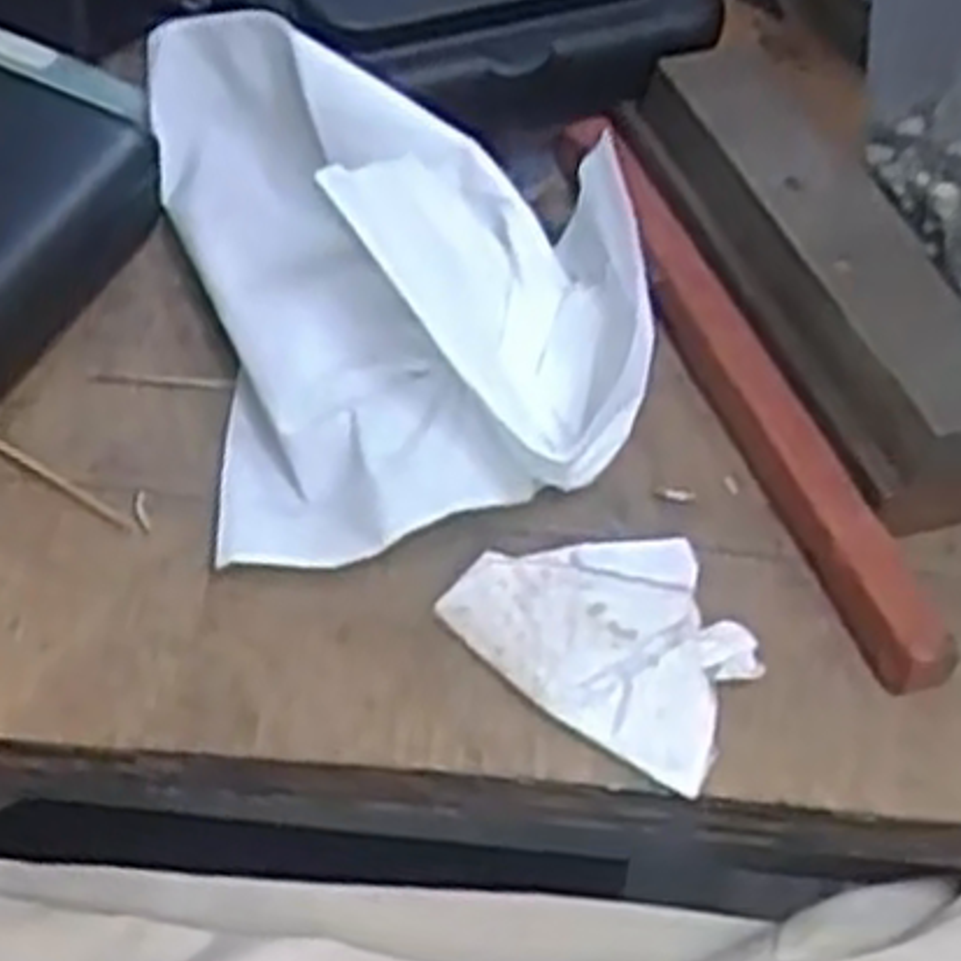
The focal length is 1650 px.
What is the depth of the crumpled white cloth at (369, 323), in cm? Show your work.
Endpoints: (275, 13), (275, 567)
Actual size ≈ 10.9 cm
Apparent size = 567 - 13 = 554 px
Distance from the camera = focal length * actual size / apparent size = 1650 * 10.9 / 554 = 32.5 cm
